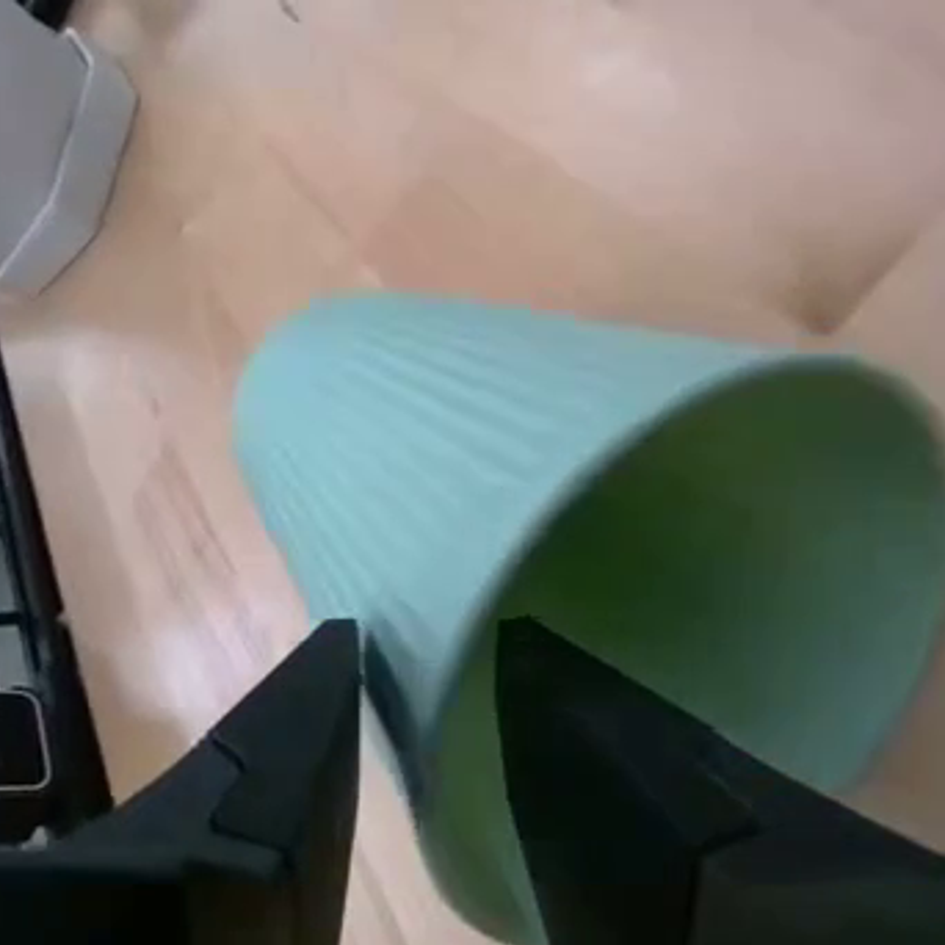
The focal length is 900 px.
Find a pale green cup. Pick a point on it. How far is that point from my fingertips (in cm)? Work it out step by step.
Where the fingertips would meet: at (437, 648), depth ≈ 10.9 cm
Pale green cup: at (675, 493), depth ≈ 13.6 cm
Forward = object depth − fingertip depth = 13.6 − 10.9 = 2.7 cm
Right of the fingertips ≈ 3.9 cm
Down from the fingertips ≈ -1.9 cm
Total distance = √(forward² + right² + down²) = √(2.7² + 3.9² + (-1.9)²) = 5.1 cm
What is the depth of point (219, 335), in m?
0.304
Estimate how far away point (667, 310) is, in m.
0.171
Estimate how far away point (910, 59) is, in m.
0.145
